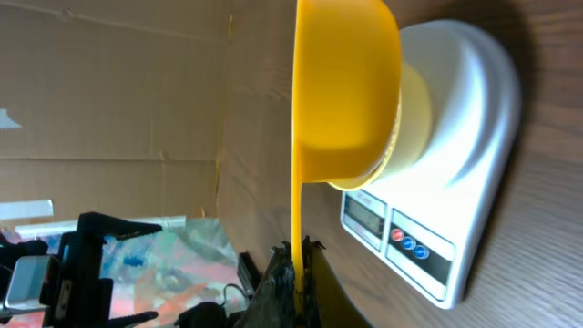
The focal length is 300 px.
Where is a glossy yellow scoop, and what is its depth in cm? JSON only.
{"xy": [347, 55], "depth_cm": 9.6}
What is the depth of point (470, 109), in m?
0.194
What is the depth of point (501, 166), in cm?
20.2
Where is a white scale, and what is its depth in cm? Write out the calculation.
Position in the image: (415, 215)
Edges: (394, 270), (474, 27)
Span in the image = √((474 − 394)² + (270 − 27)²) = 256 px
Physical span ≈ 21.4 cm
Depth = focal length × physical span / span in the image = 300 × 21.4 / 256 = 25.1 cm
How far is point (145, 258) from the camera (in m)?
1.016
